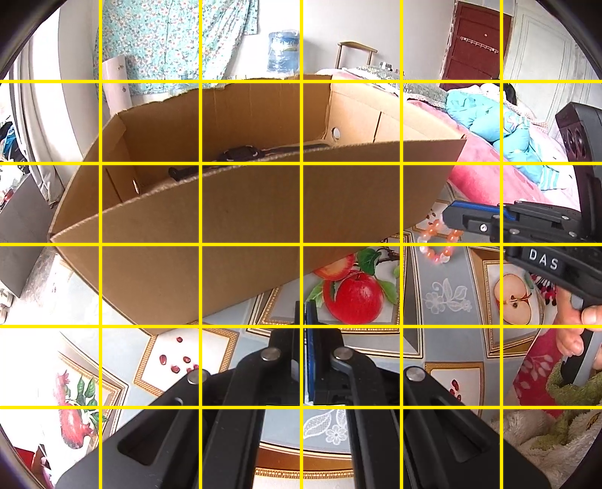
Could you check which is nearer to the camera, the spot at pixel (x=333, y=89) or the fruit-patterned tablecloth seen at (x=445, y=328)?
The fruit-patterned tablecloth seen at (x=445, y=328)
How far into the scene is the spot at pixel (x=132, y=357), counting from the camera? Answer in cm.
13.4 cm
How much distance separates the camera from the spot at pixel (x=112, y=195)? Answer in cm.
13.8 cm
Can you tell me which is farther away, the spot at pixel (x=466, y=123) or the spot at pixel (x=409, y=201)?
The spot at pixel (x=466, y=123)
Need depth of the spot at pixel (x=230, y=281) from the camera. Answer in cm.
14.2 cm
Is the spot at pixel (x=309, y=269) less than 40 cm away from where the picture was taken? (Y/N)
Y
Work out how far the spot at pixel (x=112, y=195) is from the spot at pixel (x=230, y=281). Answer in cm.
12.7 cm
